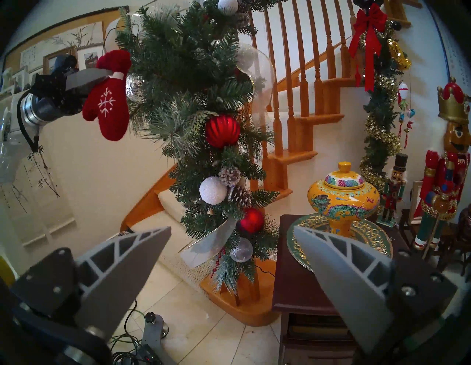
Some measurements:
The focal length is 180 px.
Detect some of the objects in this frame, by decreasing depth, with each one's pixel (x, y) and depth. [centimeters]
1. white ball ornament: [243, 252], 55.1 cm
2. white ball ornament: [228, 7], 49.6 cm
3. shiny red ball ornament: [253, 222], 48.6 cm
4. green decorative plate: [366, 231], 43.2 cm
5. pine cone: [237, 194], 42.5 cm
6. white ball ornament: [212, 191], 41.8 cm
7. small nutcracker figurine: [393, 192], 40.3 cm
8. silver ball ornament: [134, 92], 40.0 cm
9. pine cone: [229, 177], 38.7 cm
10. shiny red ball ornament: [221, 131], 35.9 cm
11. yellow porcelain jar: [343, 197], 32.6 cm

